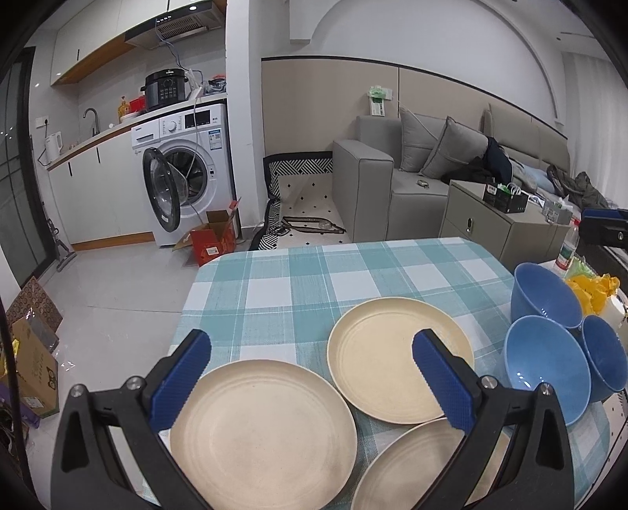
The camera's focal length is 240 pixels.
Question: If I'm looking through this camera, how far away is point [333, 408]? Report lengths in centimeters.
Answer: About 22.3 cm

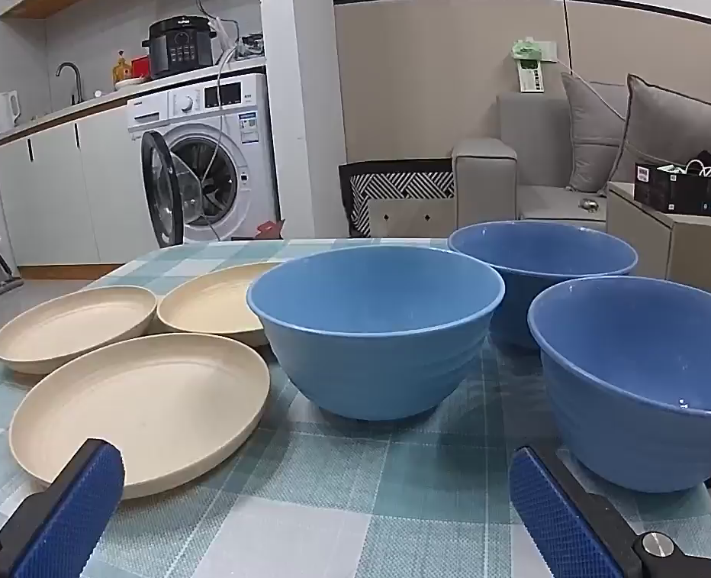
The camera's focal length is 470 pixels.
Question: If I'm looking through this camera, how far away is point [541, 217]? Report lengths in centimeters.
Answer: About 127.6 cm

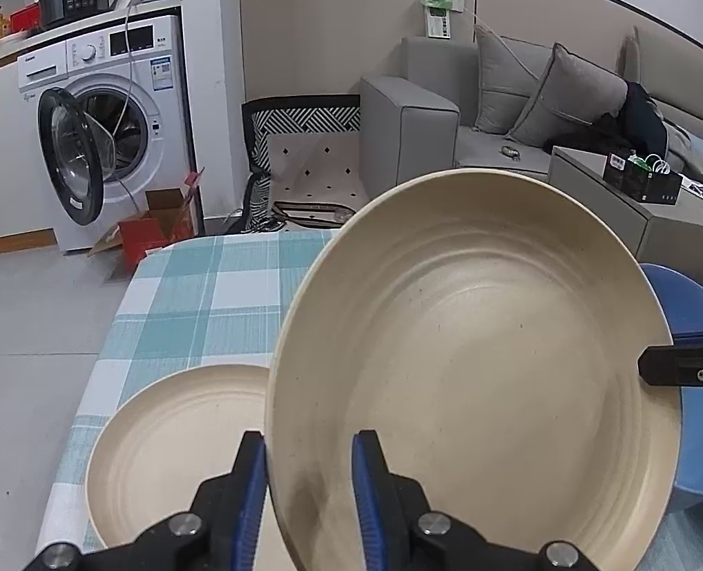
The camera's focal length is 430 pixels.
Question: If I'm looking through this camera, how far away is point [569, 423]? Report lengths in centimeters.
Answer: About 16.2 cm

